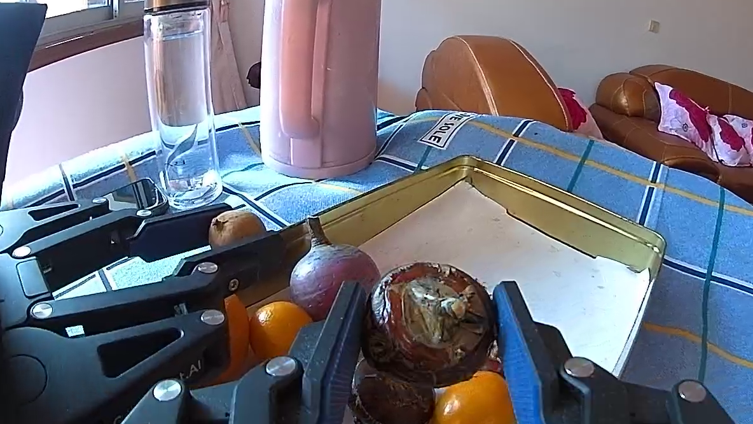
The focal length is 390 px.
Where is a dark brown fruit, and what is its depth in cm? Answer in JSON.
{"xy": [430, 323], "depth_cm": 10.2}
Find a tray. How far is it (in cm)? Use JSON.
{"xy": [586, 265], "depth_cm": 29.3}
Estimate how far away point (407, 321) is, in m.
0.10
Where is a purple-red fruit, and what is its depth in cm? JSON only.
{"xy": [327, 265], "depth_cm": 19.7}
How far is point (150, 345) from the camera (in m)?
0.08
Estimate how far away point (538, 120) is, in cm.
116.5
